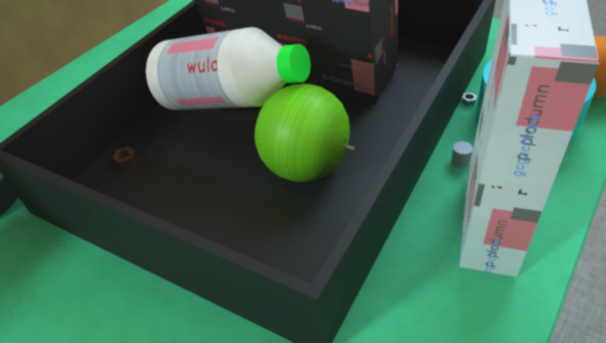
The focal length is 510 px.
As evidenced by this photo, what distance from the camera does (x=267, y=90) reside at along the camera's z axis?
0.422 m

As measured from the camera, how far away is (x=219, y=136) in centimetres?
50.9

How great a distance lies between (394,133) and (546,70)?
24.0 cm

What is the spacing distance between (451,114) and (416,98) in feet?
0.141

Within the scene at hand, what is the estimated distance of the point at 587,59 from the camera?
0.796 feet

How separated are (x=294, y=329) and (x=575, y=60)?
0.748ft

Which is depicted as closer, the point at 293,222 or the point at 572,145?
the point at 293,222

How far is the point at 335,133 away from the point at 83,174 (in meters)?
0.252

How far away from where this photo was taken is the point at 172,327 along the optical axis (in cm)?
36.7

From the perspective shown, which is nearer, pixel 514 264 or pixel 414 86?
pixel 514 264

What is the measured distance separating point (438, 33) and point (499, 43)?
0.276 metres

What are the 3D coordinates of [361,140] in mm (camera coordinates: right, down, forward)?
(56, -30, 486)

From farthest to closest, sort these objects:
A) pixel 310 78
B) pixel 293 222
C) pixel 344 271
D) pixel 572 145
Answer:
pixel 310 78 → pixel 572 145 → pixel 293 222 → pixel 344 271

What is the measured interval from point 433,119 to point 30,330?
1.163 ft

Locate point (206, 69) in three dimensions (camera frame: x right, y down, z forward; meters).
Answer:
(-0.081, -0.085, 0.423)

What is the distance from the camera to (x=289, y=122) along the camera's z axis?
397mm

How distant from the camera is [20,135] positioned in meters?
0.420

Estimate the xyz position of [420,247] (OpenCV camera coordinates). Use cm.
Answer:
(9.2, 6.0, 39.8)

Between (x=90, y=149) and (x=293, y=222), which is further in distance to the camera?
(x=90, y=149)

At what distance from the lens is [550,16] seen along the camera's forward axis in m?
0.272

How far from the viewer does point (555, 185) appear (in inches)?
16.95

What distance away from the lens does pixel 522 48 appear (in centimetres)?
25.4

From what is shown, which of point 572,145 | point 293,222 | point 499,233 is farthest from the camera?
point 572,145
